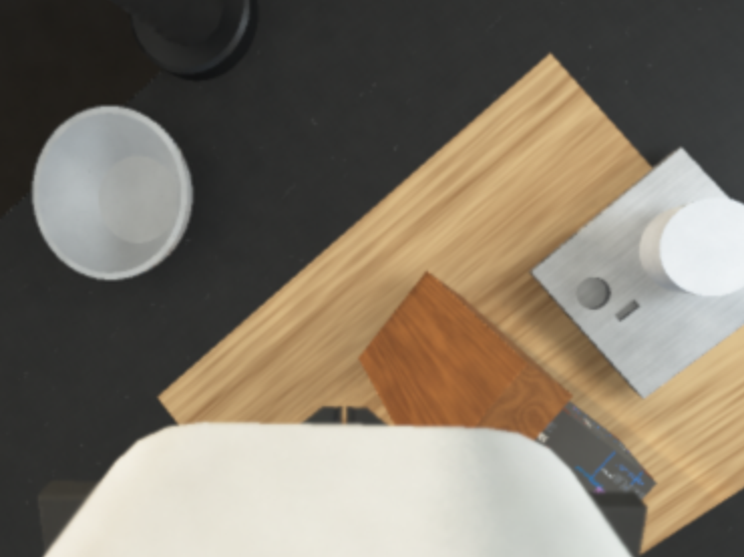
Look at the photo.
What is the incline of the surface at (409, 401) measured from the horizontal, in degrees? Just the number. 60
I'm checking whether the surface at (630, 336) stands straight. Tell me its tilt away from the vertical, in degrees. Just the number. 90
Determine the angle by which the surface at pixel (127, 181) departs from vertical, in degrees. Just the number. 90
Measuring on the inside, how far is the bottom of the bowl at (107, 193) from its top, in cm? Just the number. 3.7
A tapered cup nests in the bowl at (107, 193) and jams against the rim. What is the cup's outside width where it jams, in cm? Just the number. 10.8
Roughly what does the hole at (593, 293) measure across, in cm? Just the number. 2.0
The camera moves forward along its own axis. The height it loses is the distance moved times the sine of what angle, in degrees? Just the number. 81
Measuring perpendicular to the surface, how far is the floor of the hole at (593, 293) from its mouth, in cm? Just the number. 1.3
